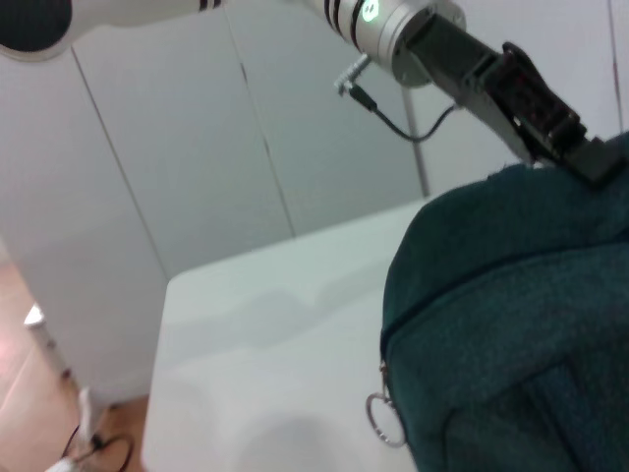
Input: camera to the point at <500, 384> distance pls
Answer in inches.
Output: About 8.2 inches
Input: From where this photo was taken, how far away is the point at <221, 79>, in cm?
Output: About 155.8 centimetres
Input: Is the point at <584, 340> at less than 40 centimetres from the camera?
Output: Yes
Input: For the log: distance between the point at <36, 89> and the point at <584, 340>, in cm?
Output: About 157.1 centimetres
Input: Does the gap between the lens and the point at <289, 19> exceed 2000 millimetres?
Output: No
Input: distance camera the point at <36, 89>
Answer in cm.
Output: About 149.5 centimetres
